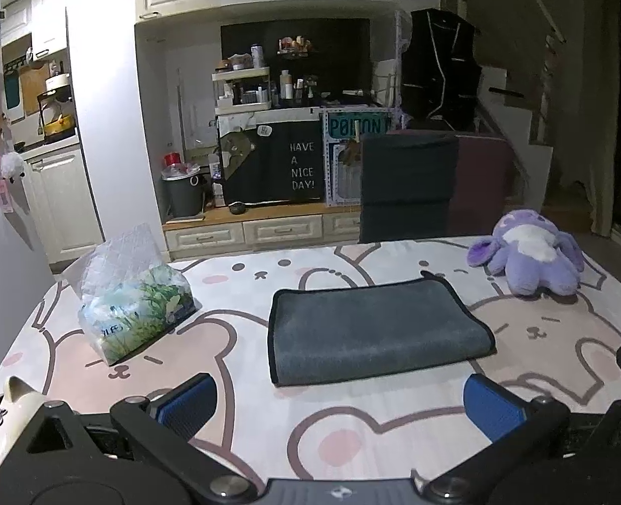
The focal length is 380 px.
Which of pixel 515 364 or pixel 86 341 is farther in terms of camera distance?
pixel 86 341

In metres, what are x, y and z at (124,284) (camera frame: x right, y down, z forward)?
(-0.272, 0.041, 0.499)

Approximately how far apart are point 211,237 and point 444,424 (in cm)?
210.2

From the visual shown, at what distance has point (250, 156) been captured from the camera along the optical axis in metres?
2.192

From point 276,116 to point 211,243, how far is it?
0.877m

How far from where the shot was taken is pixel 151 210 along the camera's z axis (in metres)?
2.173

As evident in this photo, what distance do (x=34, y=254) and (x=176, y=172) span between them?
129.0 cm

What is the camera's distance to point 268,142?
215.6 cm

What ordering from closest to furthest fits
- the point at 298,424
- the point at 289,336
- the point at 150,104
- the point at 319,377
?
the point at 298,424, the point at 319,377, the point at 289,336, the point at 150,104

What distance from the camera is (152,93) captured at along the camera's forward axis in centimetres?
200.8

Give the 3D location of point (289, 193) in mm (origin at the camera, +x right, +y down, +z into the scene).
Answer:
(-134, -368, 2304)

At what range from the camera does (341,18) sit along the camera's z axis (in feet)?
6.936

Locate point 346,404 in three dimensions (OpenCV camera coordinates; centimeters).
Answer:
(4.1, 17.8, 41.3)

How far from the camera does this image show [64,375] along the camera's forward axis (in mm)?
460

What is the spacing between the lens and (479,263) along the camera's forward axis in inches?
26.16

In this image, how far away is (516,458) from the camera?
6.1cm

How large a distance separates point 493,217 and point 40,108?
310.7cm

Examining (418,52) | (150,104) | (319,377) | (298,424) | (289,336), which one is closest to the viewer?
(298,424)

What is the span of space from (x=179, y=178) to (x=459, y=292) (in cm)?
195.9

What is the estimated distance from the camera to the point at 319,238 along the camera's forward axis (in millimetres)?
2372

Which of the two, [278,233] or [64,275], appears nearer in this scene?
[64,275]

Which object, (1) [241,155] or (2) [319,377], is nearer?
(2) [319,377]

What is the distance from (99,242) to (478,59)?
8.809ft
